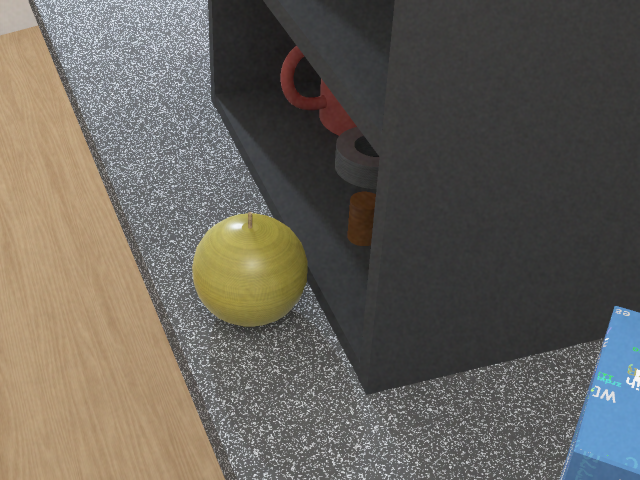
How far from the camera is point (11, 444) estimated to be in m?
1.563

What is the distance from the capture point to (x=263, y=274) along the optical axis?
51.9 centimetres

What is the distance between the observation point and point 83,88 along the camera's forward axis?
0.789 m

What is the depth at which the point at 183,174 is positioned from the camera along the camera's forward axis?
689mm

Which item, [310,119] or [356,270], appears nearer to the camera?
[356,270]

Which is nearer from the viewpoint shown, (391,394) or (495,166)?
(495,166)

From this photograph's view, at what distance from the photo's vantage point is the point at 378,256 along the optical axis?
461 millimetres

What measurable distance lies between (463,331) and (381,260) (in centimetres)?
8.5

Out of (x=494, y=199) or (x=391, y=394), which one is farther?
(x=391, y=394)

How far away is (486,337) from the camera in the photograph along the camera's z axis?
52.4 cm

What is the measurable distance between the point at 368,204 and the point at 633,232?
0.547 ft

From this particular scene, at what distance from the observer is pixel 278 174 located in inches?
26.45

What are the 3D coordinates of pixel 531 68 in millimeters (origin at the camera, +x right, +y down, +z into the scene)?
(97, -79, 419)

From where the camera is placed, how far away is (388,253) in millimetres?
458

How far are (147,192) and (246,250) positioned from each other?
175 mm

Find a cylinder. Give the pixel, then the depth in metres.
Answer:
(361, 218), 0.594 metres

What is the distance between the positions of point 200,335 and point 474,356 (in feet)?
0.537

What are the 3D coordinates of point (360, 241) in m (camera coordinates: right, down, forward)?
(0.027, 0.001, 0.605)
